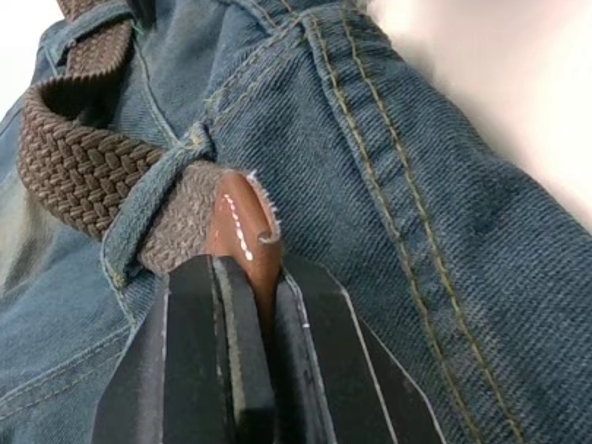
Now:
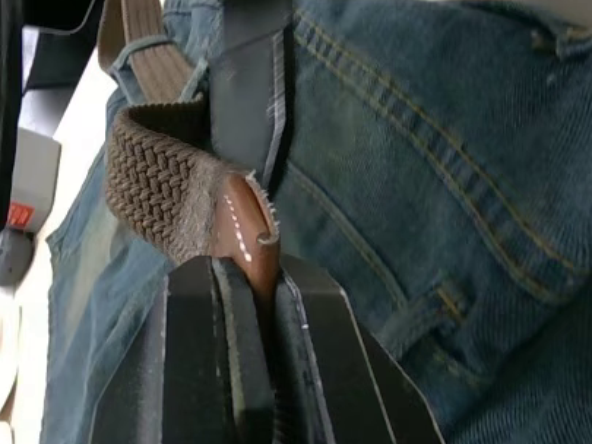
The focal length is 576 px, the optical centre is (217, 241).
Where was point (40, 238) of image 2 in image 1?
out of view
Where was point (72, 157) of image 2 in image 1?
out of view
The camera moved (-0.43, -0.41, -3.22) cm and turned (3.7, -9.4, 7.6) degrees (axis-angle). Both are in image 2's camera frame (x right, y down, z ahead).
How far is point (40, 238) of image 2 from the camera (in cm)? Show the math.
In image 1: out of view, so can't triangulate
Depth by eye ≈ 74.4 cm
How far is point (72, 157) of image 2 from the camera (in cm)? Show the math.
In image 1: out of view, so can't triangulate
Depth by eye ≈ 69.5 cm
